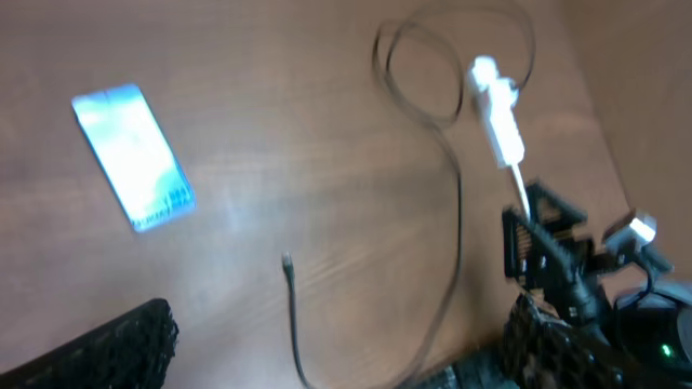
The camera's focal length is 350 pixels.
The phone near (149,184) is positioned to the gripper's left.
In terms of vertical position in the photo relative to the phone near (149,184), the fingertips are further down.
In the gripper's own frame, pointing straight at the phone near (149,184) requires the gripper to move down.
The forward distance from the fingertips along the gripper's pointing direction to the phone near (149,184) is 31 cm.
